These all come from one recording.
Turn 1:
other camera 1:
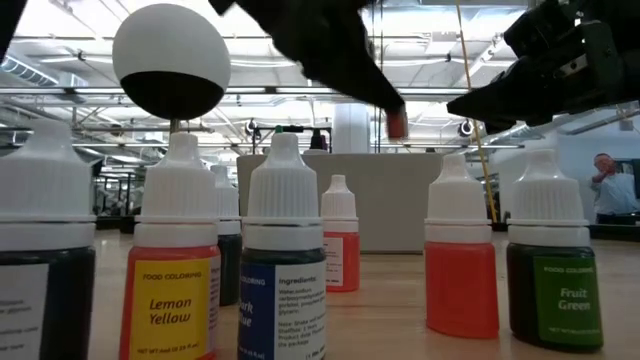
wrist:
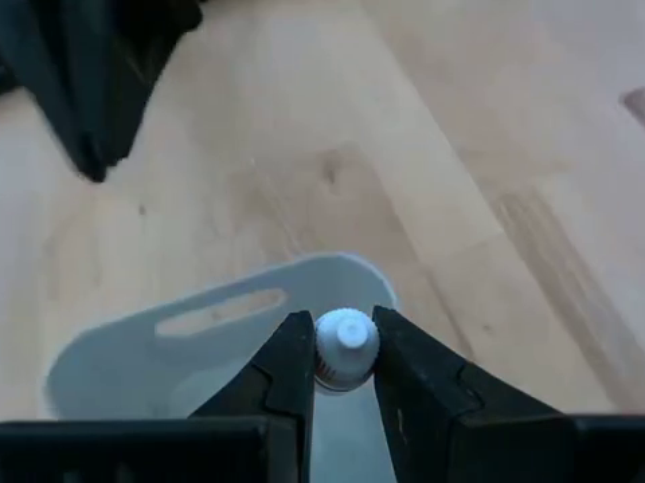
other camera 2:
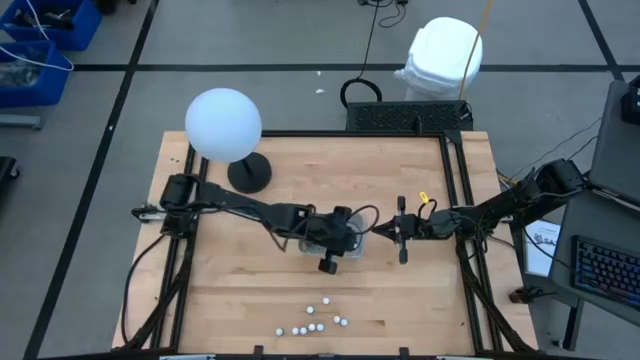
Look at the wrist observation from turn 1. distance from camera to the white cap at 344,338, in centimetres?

8.8

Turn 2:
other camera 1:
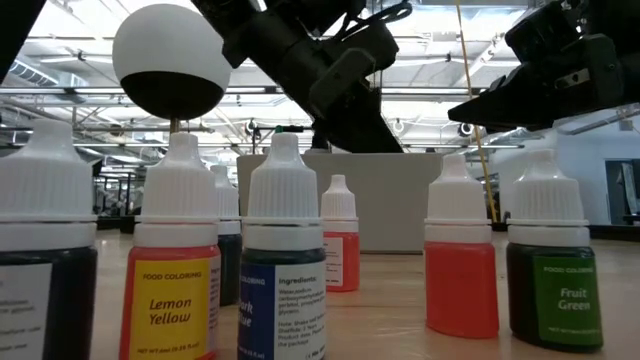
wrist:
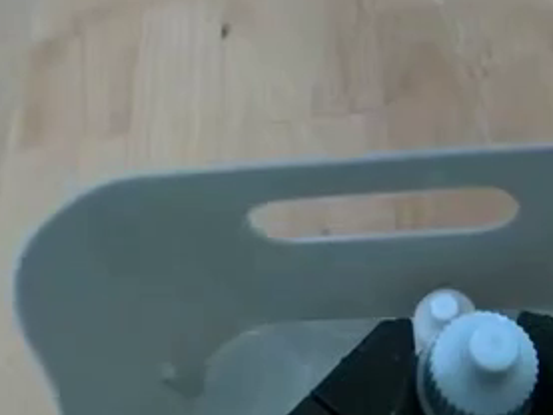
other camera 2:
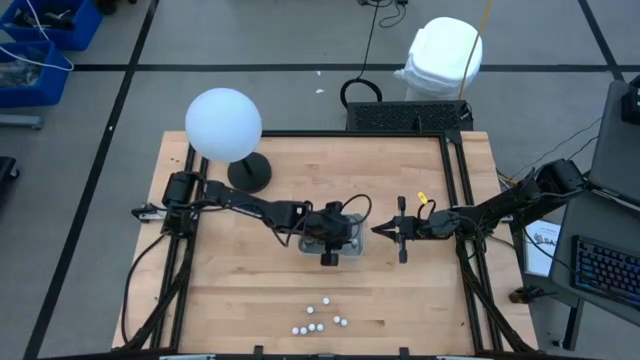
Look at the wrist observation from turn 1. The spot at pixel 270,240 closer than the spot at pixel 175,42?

No.

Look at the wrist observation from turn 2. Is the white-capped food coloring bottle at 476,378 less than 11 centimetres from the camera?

Yes.

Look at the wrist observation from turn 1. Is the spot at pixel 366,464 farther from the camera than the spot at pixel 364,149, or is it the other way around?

spot at pixel 364,149

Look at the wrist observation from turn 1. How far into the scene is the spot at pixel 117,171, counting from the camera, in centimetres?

30.0

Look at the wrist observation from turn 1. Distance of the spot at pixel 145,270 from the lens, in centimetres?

26.2

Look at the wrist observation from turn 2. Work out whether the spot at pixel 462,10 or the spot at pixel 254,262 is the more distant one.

spot at pixel 462,10

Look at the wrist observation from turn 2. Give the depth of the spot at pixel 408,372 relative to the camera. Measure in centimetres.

8.2

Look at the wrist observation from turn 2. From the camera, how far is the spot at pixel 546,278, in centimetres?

15.1

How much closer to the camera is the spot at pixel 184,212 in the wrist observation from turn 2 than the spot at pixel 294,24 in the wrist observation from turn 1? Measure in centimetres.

18.4

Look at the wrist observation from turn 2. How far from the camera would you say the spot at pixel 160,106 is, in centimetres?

23.7

